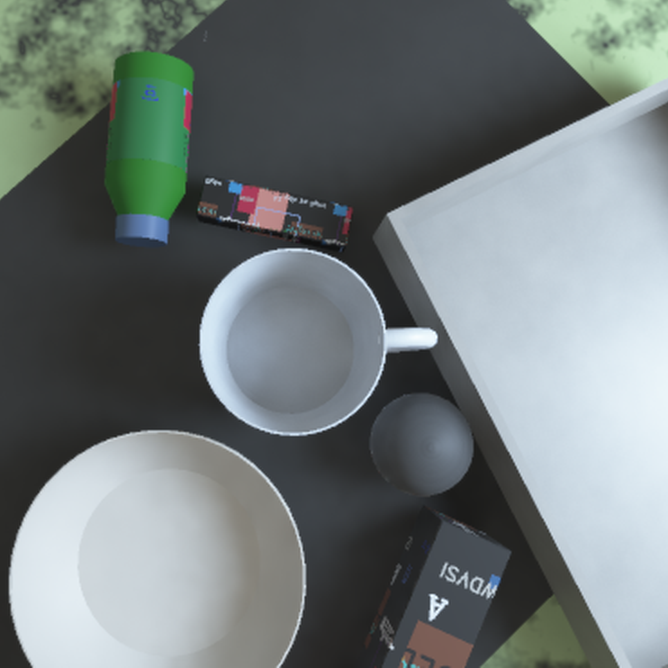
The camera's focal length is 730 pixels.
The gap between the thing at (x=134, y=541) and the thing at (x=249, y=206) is 4.9 inches.
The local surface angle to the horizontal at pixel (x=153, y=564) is 0 deg.
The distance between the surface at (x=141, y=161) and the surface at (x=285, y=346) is 5.3 inches.
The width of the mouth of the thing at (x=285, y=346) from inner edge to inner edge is 3.6 inches.
